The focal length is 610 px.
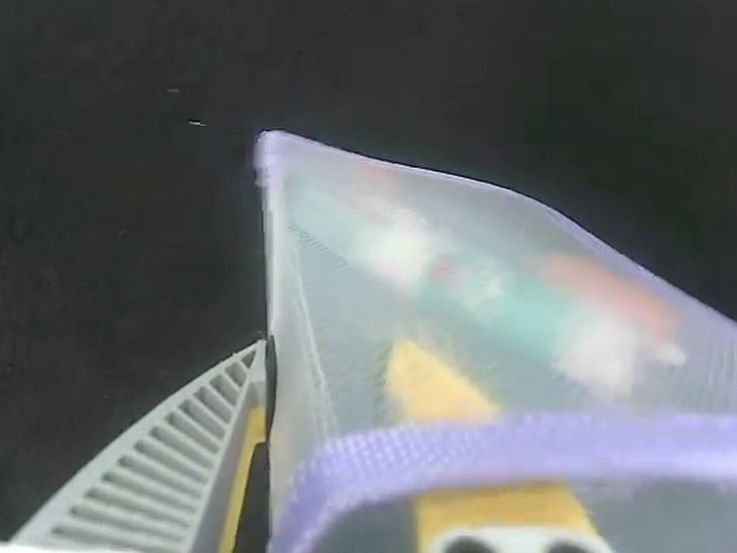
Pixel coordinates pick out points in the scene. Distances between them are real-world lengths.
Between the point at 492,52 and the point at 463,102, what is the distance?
0.088ft

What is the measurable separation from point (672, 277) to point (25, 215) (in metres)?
0.295

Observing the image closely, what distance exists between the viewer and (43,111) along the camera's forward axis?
0.807 feet

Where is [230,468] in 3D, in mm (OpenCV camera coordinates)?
(-22, 31, 99)

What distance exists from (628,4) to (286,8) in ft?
0.532

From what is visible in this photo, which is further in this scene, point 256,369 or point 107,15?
point 107,15

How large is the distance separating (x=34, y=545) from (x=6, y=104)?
224mm

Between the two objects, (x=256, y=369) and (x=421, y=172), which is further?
(x=421, y=172)

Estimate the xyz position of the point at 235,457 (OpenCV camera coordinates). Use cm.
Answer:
(-2.2, 3.0, 10.1)

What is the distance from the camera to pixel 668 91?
304mm

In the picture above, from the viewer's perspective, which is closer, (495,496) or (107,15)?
(495,496)

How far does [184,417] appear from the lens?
0.104 metres

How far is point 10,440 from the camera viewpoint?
0.248m

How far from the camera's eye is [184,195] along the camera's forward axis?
0.849 feet

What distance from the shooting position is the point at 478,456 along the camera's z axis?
91mm

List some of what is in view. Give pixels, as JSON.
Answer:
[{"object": "pouch", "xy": [461, 304]}]

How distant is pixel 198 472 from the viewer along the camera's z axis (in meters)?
0.092

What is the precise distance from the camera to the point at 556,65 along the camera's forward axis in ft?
0.955
